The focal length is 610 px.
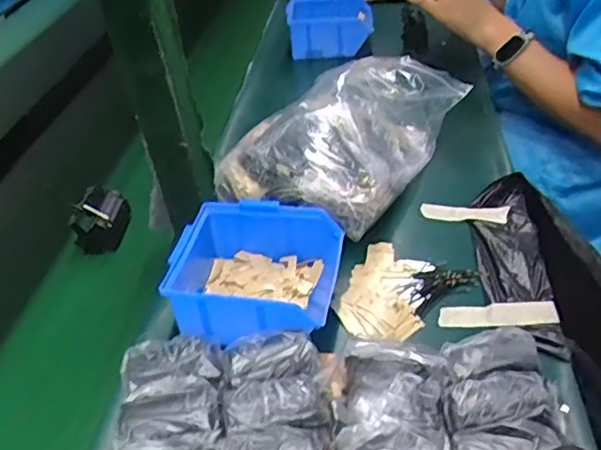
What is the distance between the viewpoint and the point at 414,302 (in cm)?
54.2

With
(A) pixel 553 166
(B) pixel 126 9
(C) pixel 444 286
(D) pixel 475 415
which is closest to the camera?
(D) pixel 475 415

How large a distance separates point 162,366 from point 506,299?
302 millimetres

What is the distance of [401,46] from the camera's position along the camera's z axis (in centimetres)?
96.6

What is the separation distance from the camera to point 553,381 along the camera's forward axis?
1.490 feet

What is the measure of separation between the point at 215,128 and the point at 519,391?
0.545 meters

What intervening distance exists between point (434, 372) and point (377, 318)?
0.105 metres

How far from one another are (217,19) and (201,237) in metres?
0.919

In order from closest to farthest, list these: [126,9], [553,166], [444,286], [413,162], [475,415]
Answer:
[475,415], [126,9], [444,286], [413,162], [553,166]

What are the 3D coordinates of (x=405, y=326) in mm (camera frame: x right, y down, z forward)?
(91, 87, 526)

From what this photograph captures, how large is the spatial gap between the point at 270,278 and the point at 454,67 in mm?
590

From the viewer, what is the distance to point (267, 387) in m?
0.436

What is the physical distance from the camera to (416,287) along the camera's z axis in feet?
1.832

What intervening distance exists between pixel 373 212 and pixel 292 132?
0.121m

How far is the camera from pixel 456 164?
709 millimetres

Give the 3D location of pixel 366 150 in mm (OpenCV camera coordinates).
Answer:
(69, -78, 639)

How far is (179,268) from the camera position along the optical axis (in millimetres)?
517

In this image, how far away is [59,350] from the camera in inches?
21.62

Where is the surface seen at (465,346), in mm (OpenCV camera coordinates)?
(122, 90, 449)

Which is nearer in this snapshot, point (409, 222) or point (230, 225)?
point (230, 225)

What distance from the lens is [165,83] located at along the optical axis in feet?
1.688

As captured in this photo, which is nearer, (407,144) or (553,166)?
(407,144)

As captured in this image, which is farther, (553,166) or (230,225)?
(553,166)
